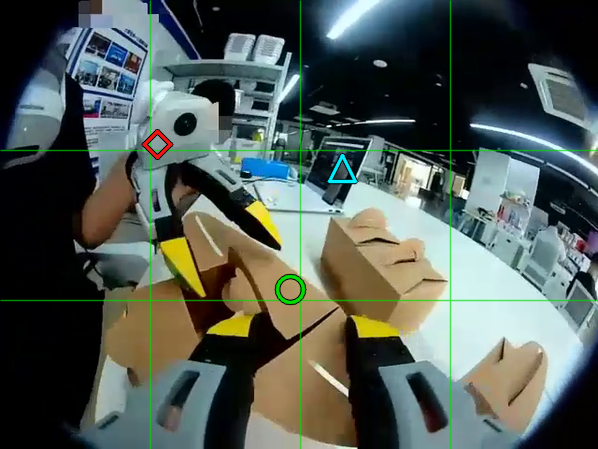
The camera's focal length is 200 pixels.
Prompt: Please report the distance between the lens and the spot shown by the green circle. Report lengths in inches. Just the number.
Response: 5.3

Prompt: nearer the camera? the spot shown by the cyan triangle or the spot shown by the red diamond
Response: spot shown by the red diamond

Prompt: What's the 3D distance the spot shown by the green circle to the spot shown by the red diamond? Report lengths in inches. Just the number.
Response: 6.4

